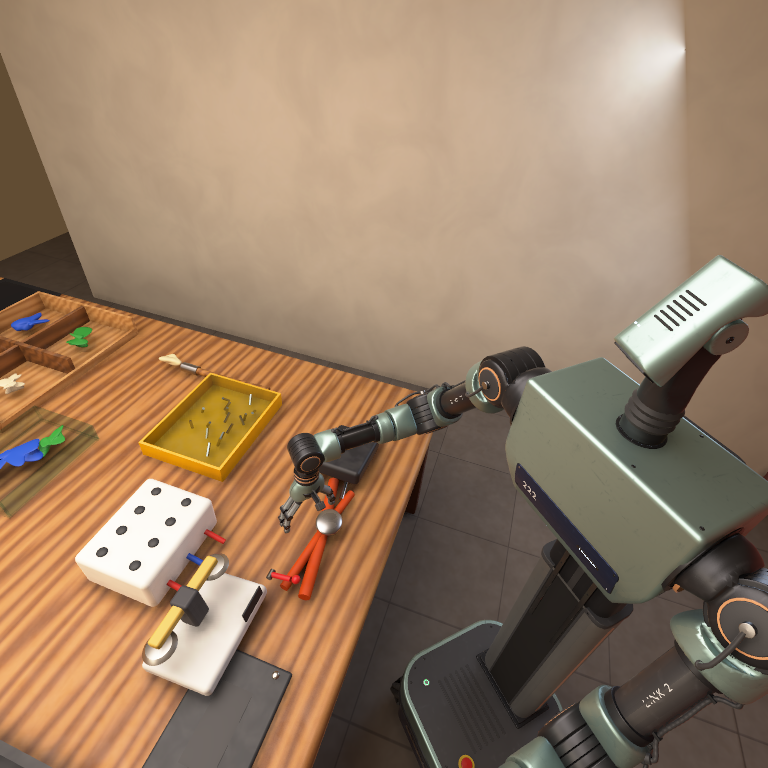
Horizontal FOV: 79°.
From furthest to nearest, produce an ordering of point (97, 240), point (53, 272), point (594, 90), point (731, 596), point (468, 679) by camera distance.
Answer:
point (53, 272) → point (97, 240) → point (594, 90) → point (468, 679) → point (731, 596)

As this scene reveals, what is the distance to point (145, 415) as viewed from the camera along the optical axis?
5.604ft

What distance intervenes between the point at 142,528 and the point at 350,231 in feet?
6.097

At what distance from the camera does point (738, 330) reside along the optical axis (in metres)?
0.506

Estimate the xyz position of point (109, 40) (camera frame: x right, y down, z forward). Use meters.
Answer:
(-1.393, -1.744, 2.347)

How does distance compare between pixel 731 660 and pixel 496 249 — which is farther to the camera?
pixel 496 249

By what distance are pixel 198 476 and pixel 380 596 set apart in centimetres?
96.9

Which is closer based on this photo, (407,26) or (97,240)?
(407,26)

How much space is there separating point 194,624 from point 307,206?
2.121m

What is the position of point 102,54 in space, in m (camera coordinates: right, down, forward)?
(-1.463, -1.713, 2.403)

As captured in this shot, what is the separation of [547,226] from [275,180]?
144.8 cm

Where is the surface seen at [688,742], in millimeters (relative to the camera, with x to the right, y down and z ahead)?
(1094, 1289, 1662)

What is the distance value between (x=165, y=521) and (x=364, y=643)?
102.1 cm

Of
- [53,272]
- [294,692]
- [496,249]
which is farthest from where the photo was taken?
[53,272]

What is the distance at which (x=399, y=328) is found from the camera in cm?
283.6

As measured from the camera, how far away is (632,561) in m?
0.626

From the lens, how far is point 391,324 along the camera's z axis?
2838 millimetres

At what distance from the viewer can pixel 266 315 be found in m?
3.126

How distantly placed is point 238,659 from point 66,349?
1532 mm

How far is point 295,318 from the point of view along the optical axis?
3.059m

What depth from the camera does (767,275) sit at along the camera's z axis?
203.0 cm

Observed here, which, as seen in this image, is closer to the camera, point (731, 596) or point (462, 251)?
point (731, 596)

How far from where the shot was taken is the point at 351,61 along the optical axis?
6.737 feet
